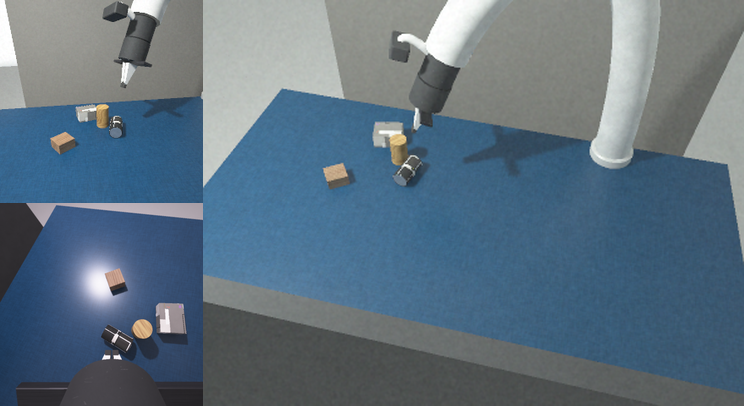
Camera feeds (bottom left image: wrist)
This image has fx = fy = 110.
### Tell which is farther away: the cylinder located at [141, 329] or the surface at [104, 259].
The surface at [104, 259].

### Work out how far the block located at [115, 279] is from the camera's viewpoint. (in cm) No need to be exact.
Around 27 centimetres.

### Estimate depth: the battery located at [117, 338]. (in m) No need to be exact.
Around 0.23 metres.

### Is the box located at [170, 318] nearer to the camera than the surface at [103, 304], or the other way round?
The box located at [170, 318].

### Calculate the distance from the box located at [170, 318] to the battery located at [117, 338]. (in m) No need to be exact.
Around 0.11 metres.

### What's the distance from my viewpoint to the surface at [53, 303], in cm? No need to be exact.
Around 32 centimetres.

